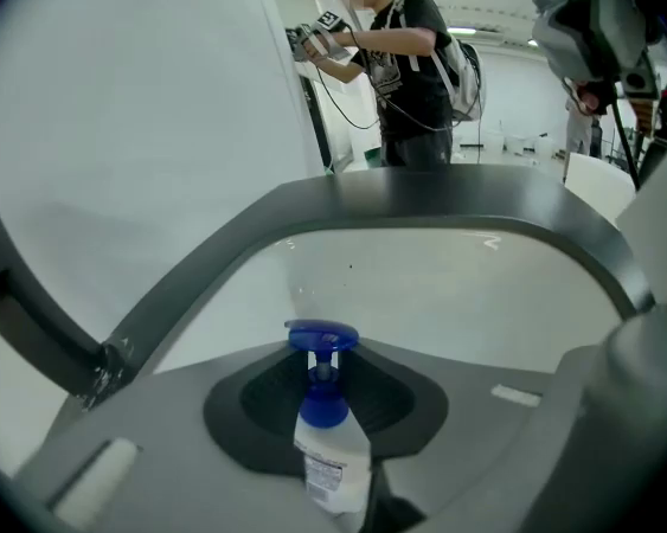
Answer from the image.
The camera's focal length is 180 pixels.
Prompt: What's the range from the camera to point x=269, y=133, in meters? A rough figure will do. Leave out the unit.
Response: 0.30

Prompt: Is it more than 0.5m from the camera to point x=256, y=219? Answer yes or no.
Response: no

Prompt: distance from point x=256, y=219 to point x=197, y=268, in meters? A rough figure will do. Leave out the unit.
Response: 0.10

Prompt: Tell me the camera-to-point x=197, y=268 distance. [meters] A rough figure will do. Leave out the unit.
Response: 0.16

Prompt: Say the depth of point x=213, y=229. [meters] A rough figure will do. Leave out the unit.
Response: 0.22

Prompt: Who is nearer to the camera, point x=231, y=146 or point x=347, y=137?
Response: point x=231, y=146

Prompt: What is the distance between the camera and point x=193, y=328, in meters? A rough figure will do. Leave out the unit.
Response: 0.11

